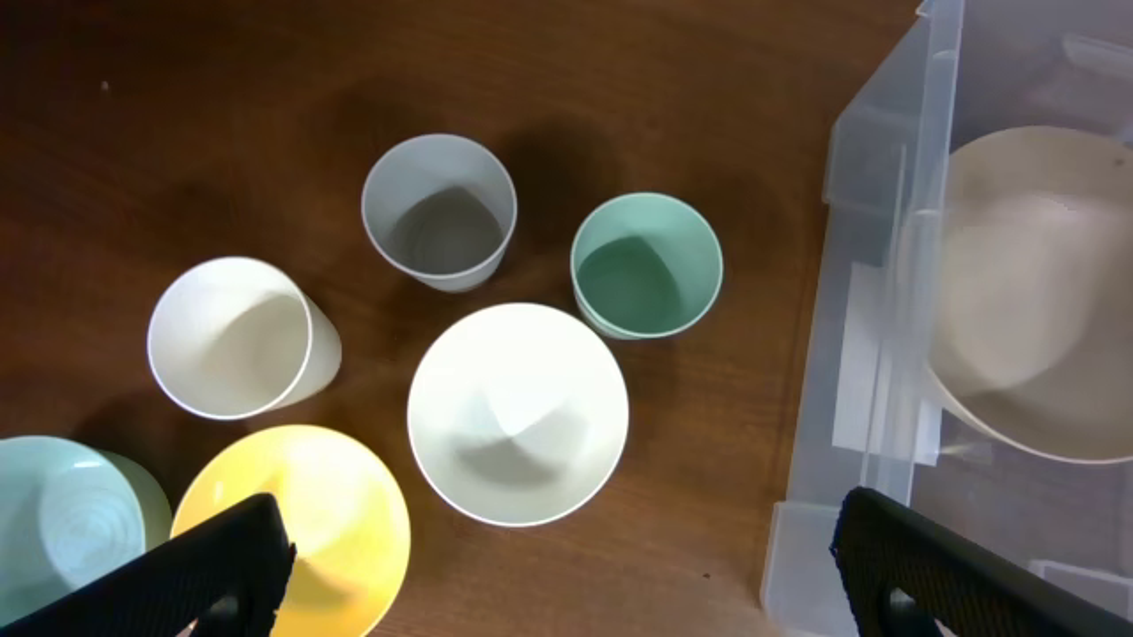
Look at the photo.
* **the white bowl near column 517, row 395 width across (meters):** 0.120
* **the beige bowl near column 1032, row 338 observed depth (meters):** 0.388
* **the yellow bowl near column 301, row 462 distance to camera (meters):** 0.335
